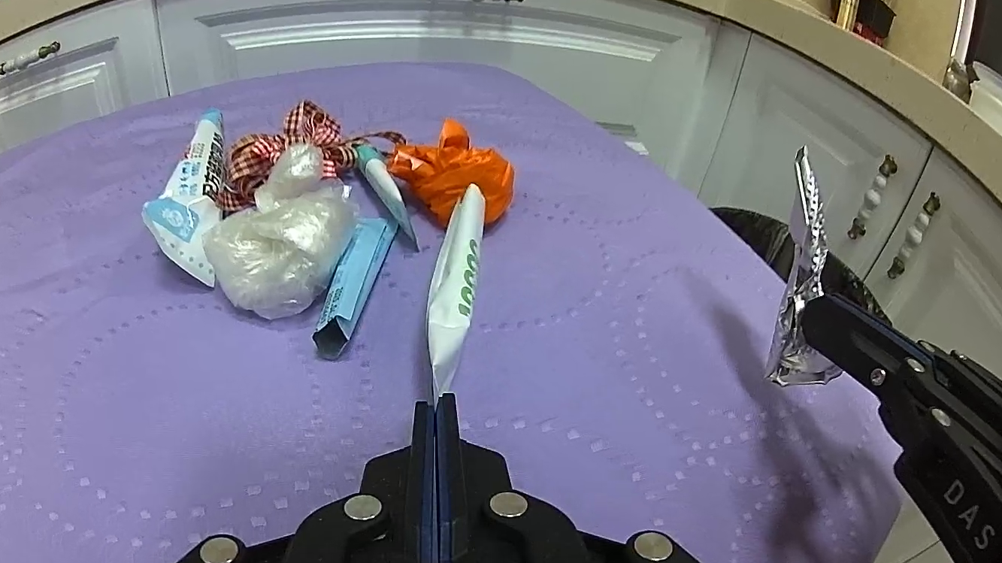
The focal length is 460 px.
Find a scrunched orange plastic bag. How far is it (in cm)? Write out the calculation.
Pixel: (437, 174)
Opposite edges: (426, 204), (483, 149)
Size in the image = √((483 - 426)² + (204 - 149)²) = 79 px
Physical size ≈ 3.7 cm
Distance = focal length × physical size / size in the image = 460 × 3.7 / 79 = 21.5 cm
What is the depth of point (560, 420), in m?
0.144
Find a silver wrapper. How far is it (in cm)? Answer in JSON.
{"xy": [796, 364], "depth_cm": 13.1}
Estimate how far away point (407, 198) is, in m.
0.233
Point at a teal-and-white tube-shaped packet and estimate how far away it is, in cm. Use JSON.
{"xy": [454, 282], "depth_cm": 14.3}
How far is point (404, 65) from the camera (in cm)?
41.2
